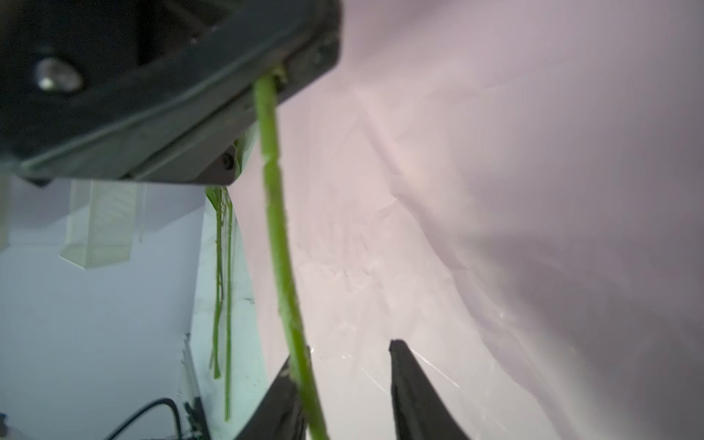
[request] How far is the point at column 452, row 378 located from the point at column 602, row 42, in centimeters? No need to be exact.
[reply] 15
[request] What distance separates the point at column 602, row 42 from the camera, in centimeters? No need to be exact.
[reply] 9
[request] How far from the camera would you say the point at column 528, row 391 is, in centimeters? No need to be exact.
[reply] 10
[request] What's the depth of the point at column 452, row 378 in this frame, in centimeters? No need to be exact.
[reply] 12
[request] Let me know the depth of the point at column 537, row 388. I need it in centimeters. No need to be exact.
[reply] 10
